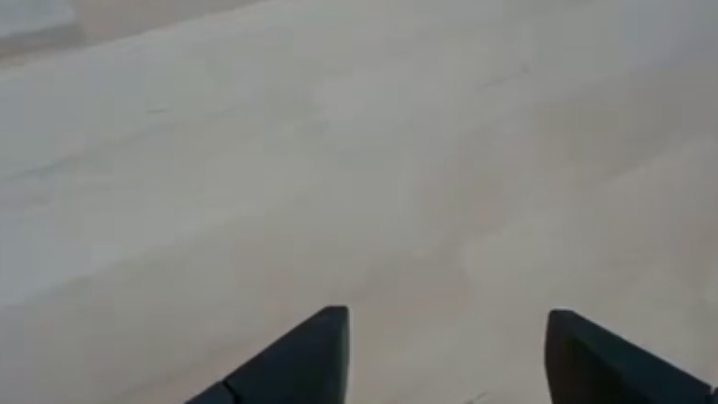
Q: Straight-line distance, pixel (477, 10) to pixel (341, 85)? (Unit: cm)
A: Around 8.6 cm
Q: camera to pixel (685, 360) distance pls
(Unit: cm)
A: Around 26.7 cm
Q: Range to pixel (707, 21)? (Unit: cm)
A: Around 33.9 cm
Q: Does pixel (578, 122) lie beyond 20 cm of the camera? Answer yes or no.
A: Yes
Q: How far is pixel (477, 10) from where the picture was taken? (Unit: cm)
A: Around 30.9 cm
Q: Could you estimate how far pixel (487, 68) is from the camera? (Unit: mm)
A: Around 299 mm
